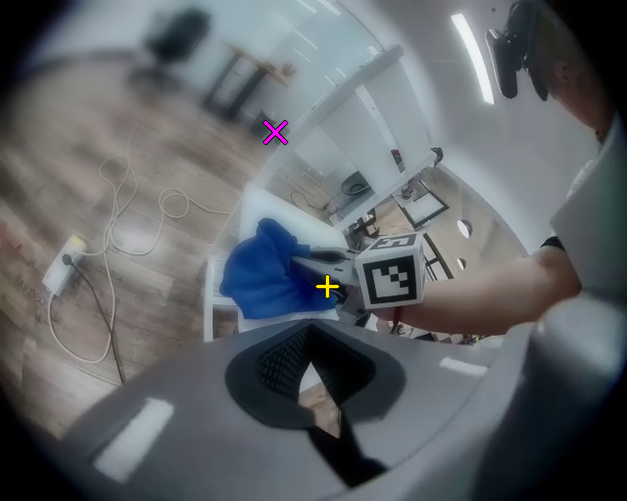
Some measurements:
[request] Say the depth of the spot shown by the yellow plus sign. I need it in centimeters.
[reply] 20.1 centimetres
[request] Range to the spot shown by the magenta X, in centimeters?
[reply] 212.5 centimetres
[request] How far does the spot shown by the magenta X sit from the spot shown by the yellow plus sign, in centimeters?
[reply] 285.2 centimetres
